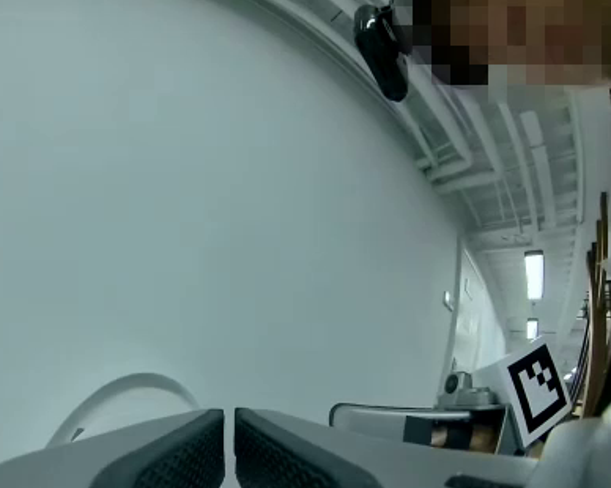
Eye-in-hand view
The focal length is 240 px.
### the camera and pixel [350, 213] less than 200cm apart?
Yes.

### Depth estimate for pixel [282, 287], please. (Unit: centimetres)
70.5cm.

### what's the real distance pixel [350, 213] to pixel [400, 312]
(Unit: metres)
0.545m.

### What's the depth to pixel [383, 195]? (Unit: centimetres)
121.4cm.

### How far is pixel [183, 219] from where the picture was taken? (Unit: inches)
21.7in.

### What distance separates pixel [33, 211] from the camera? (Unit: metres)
0.316m.

